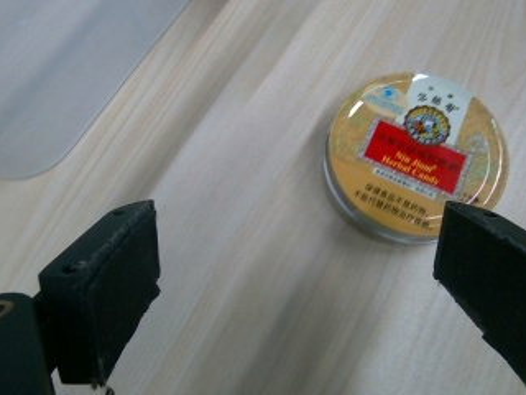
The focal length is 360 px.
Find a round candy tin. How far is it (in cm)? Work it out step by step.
Position in the image: (418, 155)
Opposite edges: (335, 198), (489, 112)
Size in pixels = √((489 - 335)² + (198 - 112)²) = 176 px
Real size ≈ 7.2 cm
Depth = focal length × real size / size in pixels = 360 × 7.2 / 176 = 14.7 cm
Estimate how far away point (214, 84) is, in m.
0.178
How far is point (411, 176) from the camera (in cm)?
13.7
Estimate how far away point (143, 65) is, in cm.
18.3
